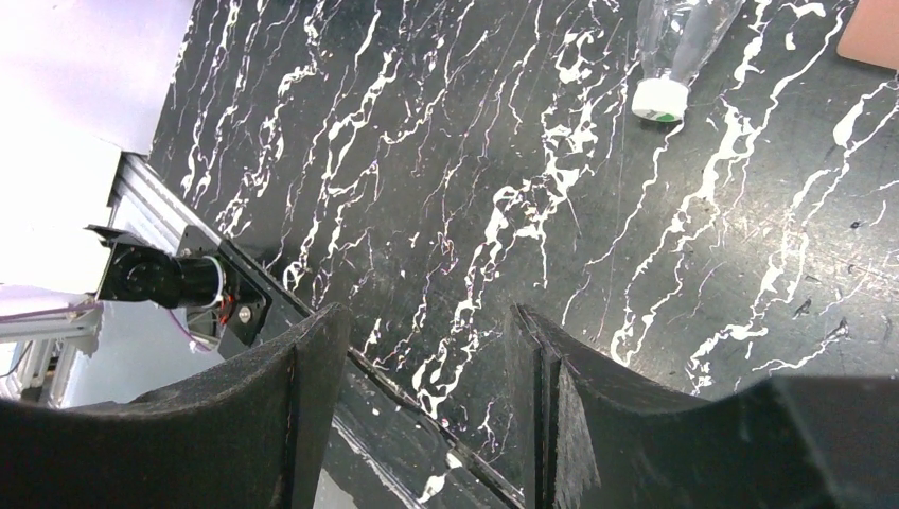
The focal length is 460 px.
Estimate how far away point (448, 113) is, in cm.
42.0
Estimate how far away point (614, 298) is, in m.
0.340
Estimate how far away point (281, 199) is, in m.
0.535
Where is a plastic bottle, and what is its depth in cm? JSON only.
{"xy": [682, 25], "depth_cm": 28.2}
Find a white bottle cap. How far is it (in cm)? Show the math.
Location: (659, 95)
Opposite edges: (635, 94), (686, 104)
Apparent size = sqrt((686 - 635)^2 + (104 - 94)^2) = 52 px
True size ≈ 3.2 cm
Depth = focal length * true size / apparent size = 460 * 3.2 / 52 = 28.3 cm
